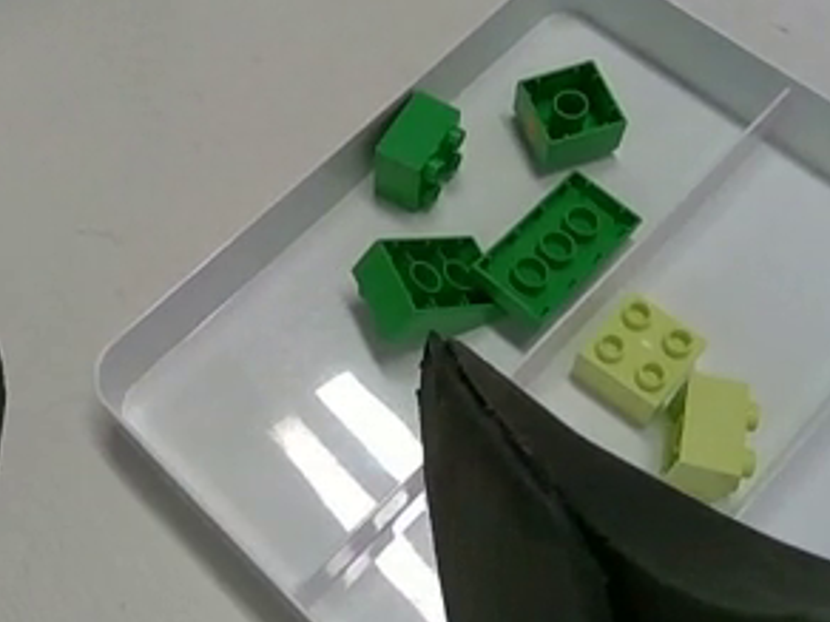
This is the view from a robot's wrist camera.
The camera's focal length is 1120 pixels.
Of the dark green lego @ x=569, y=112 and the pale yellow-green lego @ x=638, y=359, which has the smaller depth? The pale yellow-green lego is closest.
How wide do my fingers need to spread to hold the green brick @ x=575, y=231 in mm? I'd put it at 33 mm.
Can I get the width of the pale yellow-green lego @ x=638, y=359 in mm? Something like 32 mm.
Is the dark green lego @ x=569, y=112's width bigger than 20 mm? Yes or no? yes
